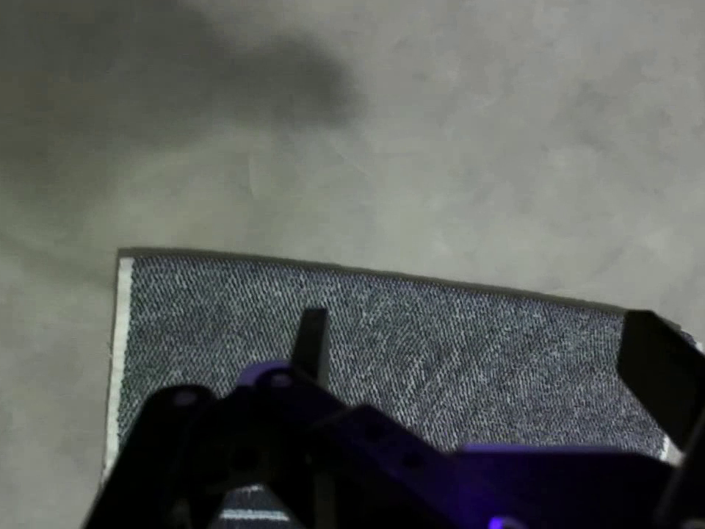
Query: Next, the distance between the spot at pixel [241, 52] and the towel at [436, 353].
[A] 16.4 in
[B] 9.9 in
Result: B
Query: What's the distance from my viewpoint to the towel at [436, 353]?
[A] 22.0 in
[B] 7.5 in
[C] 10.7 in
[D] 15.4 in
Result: D
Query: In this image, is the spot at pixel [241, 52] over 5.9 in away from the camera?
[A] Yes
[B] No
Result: A
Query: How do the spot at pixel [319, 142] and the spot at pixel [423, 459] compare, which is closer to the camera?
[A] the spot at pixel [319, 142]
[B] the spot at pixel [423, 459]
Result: B
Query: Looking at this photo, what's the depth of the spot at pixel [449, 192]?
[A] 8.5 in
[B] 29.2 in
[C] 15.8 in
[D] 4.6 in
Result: C
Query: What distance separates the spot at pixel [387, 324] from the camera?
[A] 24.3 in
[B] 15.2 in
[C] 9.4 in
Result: B
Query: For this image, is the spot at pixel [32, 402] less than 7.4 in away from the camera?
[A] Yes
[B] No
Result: B
